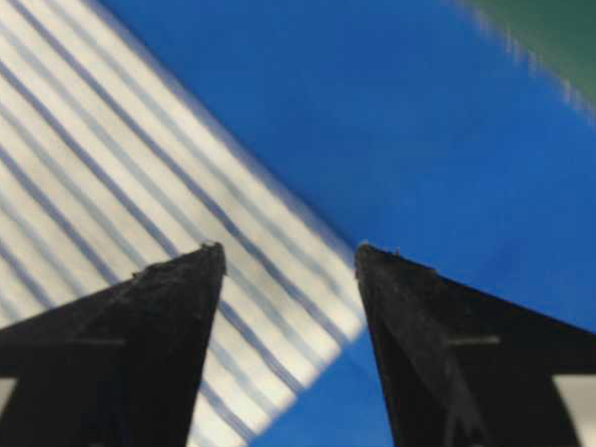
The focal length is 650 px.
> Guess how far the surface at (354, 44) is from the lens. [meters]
0.323
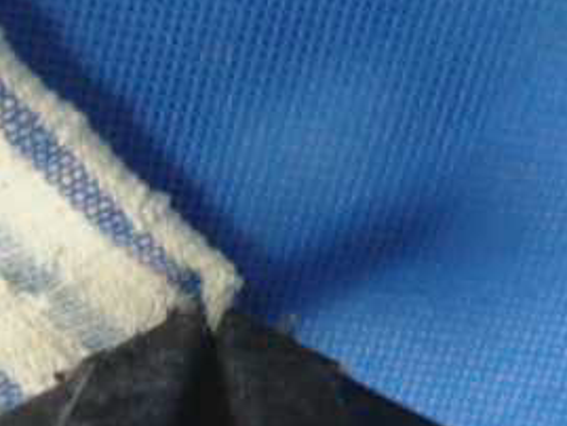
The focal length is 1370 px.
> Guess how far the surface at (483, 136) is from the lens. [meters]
0.172
